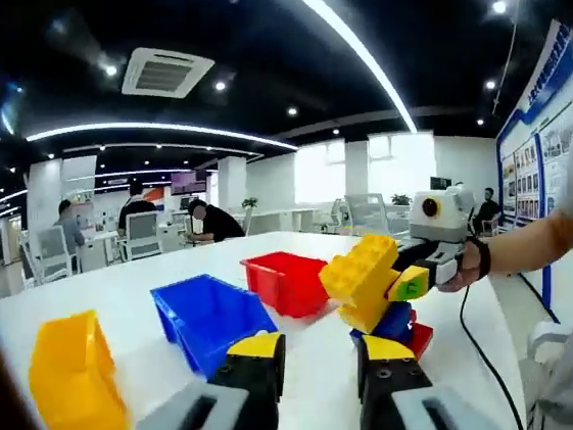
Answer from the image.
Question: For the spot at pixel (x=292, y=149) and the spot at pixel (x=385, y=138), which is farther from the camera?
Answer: spot at pixel (x=292, y=149)

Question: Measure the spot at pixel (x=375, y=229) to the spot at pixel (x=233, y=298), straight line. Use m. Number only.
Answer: 1.60

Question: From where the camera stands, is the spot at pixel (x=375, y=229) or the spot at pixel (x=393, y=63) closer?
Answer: spot at pixel (x=375, y=229)

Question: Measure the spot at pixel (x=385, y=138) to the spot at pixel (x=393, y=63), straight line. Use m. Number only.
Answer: 2.41

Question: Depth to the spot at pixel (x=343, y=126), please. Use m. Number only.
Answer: 4.29

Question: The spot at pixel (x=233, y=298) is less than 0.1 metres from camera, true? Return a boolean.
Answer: false

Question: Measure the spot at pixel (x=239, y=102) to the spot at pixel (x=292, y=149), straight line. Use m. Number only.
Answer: 2.47

